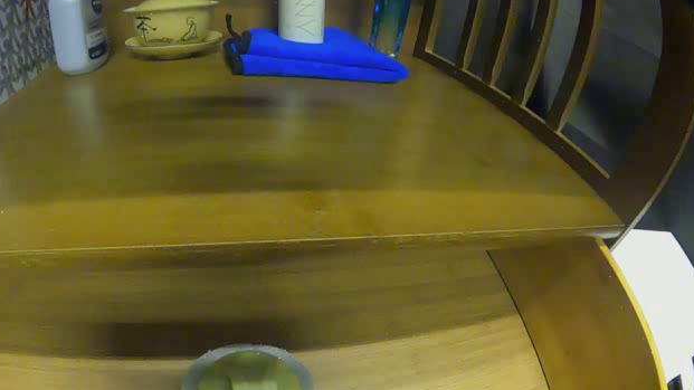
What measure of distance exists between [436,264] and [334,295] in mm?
101

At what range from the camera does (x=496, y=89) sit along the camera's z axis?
332 mm

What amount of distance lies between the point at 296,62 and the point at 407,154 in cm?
12.7

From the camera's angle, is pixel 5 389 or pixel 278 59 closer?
pixel 5 389

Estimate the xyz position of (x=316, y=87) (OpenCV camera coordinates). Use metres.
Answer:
(-0.017, -0.089, 0.254)

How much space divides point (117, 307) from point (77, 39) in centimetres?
24.3

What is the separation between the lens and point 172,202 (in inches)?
4.93

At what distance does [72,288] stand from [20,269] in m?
0.128

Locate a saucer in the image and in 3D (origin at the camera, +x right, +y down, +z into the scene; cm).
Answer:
(173,49), at (-12.9, -14.4, 25.6)

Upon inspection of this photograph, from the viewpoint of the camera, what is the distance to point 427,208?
157 millimetres

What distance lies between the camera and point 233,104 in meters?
0.207

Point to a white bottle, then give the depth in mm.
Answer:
[78, 18], 198 mm

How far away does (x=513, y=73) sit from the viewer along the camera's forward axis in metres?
0.311

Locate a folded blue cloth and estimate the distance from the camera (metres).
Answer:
[316,54], 0.268 metres

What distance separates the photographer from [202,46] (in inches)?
10.67

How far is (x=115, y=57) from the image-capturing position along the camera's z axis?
0.271m

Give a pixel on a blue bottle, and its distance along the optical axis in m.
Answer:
(393, 7), 0.313 m

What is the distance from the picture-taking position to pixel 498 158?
227 mm

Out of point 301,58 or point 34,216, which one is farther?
point 301,58

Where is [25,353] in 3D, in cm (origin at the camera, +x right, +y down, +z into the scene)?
(-19.2, 10.7, 13.7)

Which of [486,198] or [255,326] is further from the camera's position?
[255,326]
